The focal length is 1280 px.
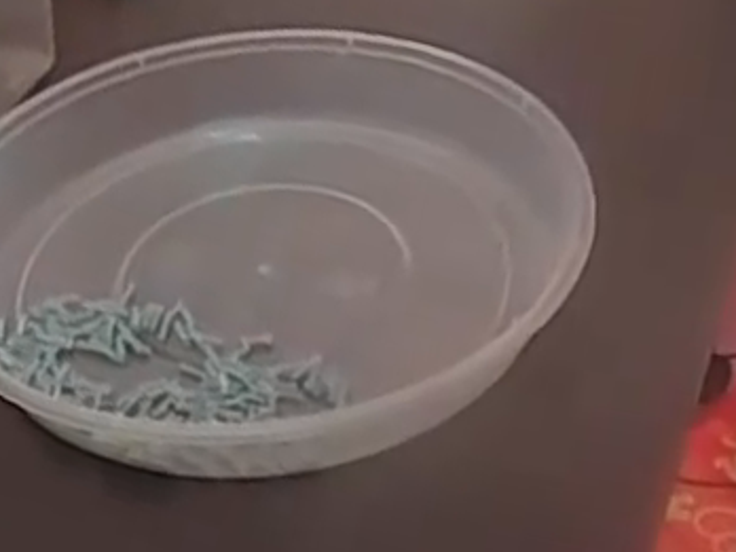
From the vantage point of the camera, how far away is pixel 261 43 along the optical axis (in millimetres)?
550

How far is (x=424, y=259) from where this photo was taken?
1.615 feet

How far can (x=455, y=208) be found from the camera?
507 millimetres

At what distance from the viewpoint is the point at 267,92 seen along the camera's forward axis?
55.5cm

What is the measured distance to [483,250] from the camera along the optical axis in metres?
0.483

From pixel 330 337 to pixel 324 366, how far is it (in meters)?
0.017

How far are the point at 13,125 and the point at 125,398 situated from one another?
5.47 inches

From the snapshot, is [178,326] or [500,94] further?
[500,94]

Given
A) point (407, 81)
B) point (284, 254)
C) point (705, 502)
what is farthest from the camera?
point (705, 502)

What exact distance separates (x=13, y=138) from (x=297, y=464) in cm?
18.9

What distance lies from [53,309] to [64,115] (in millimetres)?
92

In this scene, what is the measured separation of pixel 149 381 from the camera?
438mm

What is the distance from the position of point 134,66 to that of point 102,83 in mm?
17

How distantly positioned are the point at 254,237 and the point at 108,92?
9.9 centimetres

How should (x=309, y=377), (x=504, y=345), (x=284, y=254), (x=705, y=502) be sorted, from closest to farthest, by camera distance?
(x=504, y=345) → (x=309, y=377) → (x=284, y=254) → (x=705, y=502)

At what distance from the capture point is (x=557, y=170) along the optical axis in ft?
1.571

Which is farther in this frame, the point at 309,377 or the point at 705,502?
the point at 705,502

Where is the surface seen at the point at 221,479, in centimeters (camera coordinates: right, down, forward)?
(-4.6, 6.4, 40.1)

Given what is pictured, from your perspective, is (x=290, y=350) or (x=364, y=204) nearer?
(x=290, y=350)

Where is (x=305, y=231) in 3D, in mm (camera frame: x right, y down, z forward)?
(-25, -17, 504)

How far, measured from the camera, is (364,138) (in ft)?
1.800

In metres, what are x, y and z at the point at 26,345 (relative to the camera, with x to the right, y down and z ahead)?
(-0.121, 0.025, 0.453)

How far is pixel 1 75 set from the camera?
61.9 cm
